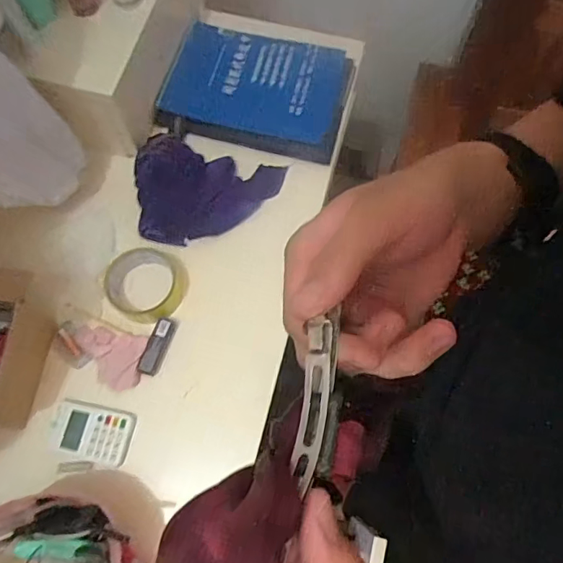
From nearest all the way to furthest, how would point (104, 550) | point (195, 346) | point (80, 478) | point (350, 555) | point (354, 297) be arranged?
1. point (350, 555)
2. point (354, 297)
3. point (104, 550)
4. point (80, 478)
5. point (195, 346)

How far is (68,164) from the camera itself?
0.57 meters

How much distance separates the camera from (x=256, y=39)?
2.226 ft

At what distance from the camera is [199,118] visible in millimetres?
645

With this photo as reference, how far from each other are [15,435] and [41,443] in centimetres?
3.5

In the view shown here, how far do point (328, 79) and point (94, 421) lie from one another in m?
0.53

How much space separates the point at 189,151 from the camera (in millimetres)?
625

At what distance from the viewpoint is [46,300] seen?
571mm

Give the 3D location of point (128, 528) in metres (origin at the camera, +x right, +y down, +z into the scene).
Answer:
(-0.156, 0.253, 0.495)

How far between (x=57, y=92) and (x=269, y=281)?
1.088 ft

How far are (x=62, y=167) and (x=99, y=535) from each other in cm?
39.9

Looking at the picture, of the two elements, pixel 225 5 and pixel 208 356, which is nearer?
pixel 208 356

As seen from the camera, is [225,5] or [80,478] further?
[225,5]

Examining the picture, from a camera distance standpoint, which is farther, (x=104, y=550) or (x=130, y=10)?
(x=130, y=10)

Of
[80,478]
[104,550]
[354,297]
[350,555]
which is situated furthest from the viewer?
[80,478]

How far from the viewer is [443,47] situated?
2.680ft

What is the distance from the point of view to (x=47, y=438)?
53.9 centimetres

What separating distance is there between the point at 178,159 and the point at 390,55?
44.7cm

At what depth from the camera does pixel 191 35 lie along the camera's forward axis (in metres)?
0.66

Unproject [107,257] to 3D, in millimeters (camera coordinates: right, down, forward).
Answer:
(-222, -31, 617)

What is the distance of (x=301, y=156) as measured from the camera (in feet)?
2.18

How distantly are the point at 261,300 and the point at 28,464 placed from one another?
12.73 inches

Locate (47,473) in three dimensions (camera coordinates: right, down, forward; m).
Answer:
(-0.253, 0.208, 0.522)
